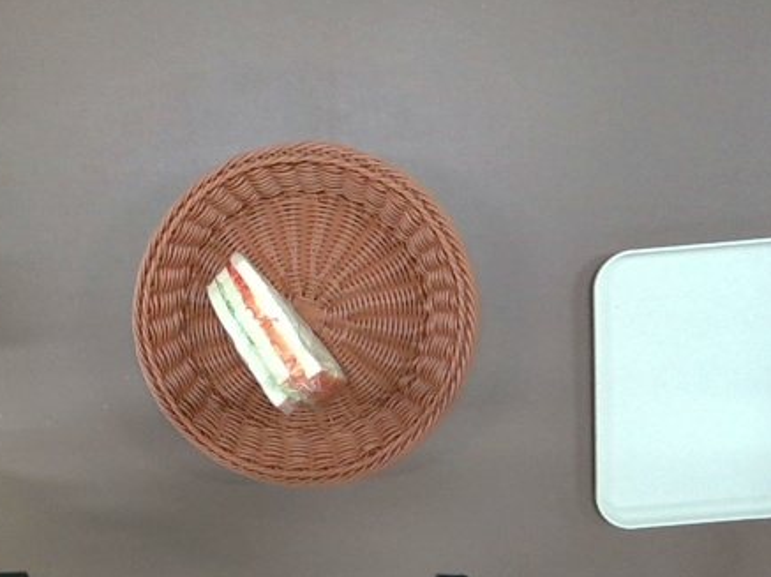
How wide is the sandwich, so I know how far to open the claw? 0.055 meters.
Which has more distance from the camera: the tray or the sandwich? The tray.
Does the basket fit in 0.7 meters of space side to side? Yep.
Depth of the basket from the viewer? 0.614 meters.
